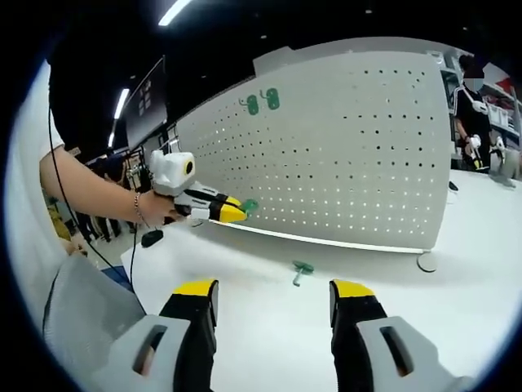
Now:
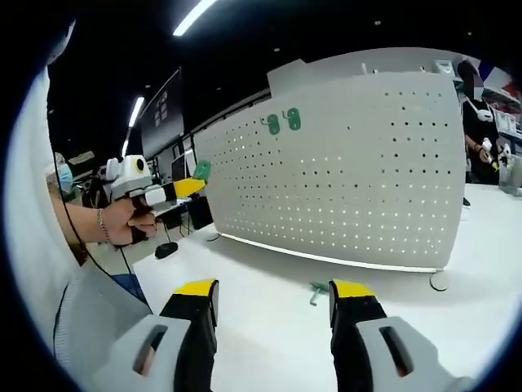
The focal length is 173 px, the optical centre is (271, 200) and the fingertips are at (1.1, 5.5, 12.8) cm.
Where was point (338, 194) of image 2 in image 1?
[318, 172]
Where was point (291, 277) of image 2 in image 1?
[275, 258]
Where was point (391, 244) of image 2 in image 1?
[375, 223]
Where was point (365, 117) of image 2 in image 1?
[344, 94]
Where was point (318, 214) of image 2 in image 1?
[299, 193]
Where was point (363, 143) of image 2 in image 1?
[342, 120]
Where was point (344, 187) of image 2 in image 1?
[324, 164]
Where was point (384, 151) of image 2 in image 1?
[364, 128]
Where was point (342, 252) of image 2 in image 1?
[325, 232]
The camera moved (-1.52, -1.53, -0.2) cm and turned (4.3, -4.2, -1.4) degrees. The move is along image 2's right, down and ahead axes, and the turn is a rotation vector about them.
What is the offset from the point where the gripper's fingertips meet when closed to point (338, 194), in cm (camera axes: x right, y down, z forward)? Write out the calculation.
In image 1: (318, 172)
Lens distortion: small
Without the rotation = (318, 172) rotated by (-4.3, 4.2, 1.4) degrees = (332, 186)
Parallax in y = 186 − 194 = -8 px, too small to triangulate
Depth ≈ 31.0 cm
Right of the camera ≈ 12.8 cm
Down from the camera ≈ -1.1 cm
Offset = (right, down, depth) − fingertips = (12.8, -1.1, 31.0) − (1.1, 5.5, 12.8) = (11.7, -6.6, 18.2) cm
Would closing now pinch that exact spot? no
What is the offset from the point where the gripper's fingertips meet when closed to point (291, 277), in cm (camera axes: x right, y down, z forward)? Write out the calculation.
In image 1: (275, 258)
Lens distortion: small
Without the rotation = (275, 258) rotated by (-4.3, 4.2, 1.4) degrees = (286, 273)
Parallax in x = 286 − 291 = -5 px, too small to triangulate
Depth ≈ 34.8 cm
Right of the camera ≈ 4.4 cm
Down from the camera ≈ 16.6 cm
Offset = (right, down, depth) − fingertips = (4.4, 16.6, 34.8) − (1.1, 5.5, 12.8) = (3.3, 11.1, 22.0) cm
Would closing now pinch that exact spot? no
